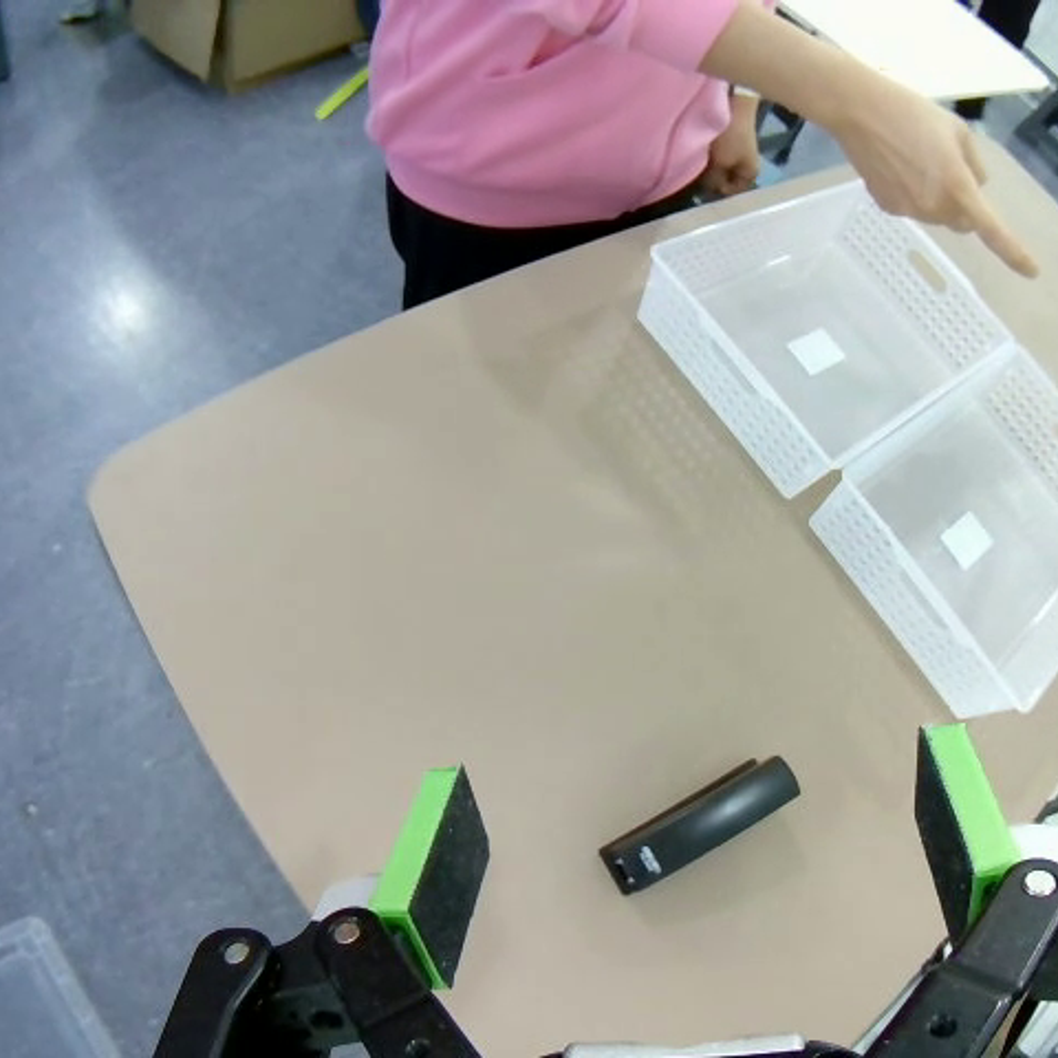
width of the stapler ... 34 mm.
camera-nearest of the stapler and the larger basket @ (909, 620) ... The stapler.
